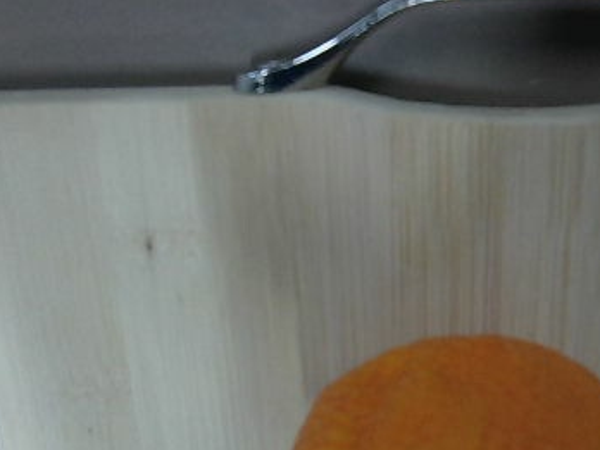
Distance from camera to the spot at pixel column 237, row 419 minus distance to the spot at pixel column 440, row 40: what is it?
1.1 inches, approximately.
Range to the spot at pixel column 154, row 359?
It's about 7.5 inches away.
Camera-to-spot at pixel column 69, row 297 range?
It's 7.5 inches away.
